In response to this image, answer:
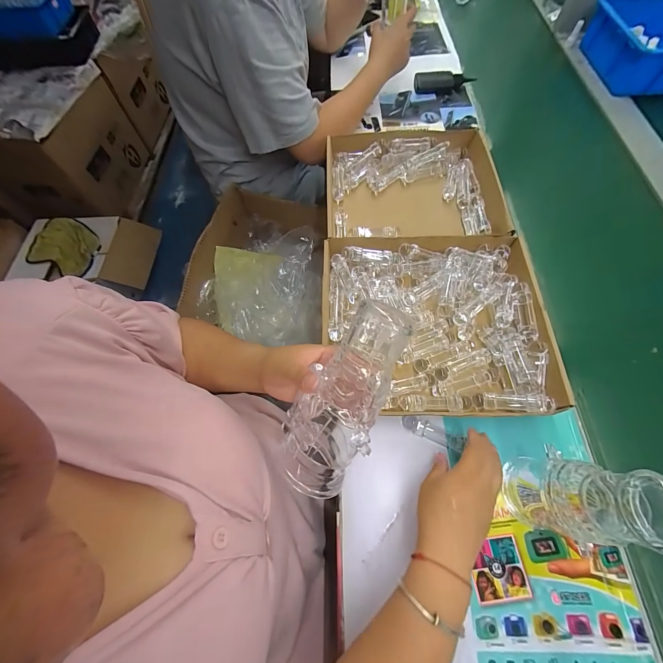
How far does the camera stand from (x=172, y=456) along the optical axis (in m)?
0.24

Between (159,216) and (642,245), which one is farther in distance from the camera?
(159,216)

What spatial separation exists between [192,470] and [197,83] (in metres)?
0.70

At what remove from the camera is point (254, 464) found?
12.48 inches

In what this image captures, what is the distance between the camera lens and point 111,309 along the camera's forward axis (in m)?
0.26

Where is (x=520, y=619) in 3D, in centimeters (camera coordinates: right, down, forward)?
(20.9, 31.8, 32.6)

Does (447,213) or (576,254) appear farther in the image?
(576,254)

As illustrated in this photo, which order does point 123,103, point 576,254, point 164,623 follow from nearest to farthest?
1. point 164,623
2. point 576,254
3. point 123,103

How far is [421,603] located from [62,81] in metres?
1.96

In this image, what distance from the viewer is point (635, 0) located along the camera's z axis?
75.9 centimetres

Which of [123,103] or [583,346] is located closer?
[583,346]

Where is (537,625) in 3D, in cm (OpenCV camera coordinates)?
(22.5, 32.2, 32.2)

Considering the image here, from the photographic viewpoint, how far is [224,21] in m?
0.46

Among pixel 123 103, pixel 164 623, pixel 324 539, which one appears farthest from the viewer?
pixel 123 103

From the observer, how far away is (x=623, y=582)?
332mm

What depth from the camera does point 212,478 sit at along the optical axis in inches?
10.30

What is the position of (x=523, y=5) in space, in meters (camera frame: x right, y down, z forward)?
(0.591, -1.002, 0.904)

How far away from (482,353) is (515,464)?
153mm

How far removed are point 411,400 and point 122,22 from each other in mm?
2060

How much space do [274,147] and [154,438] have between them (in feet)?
1.92

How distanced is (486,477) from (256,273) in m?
0.69

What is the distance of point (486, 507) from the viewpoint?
30.1 cm

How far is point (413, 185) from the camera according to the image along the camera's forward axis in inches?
23.16
